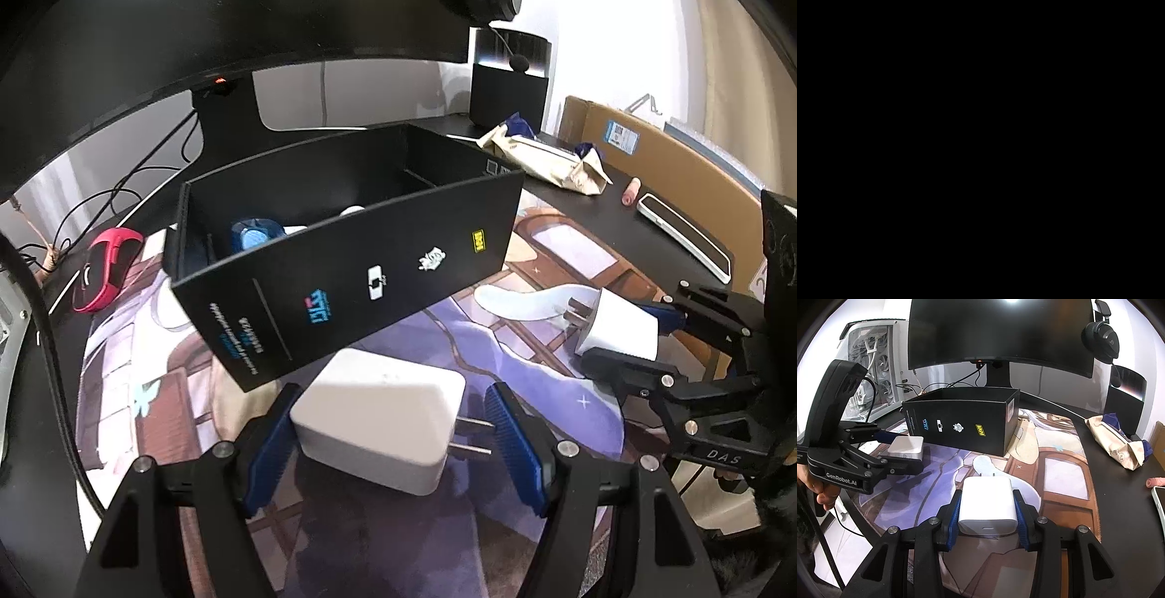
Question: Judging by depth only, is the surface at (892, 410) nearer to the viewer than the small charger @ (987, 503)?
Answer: no

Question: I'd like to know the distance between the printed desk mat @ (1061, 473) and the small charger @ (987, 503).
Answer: about 111 mm

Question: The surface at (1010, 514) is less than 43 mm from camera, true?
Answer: no

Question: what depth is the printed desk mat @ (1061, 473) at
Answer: about 158 mm

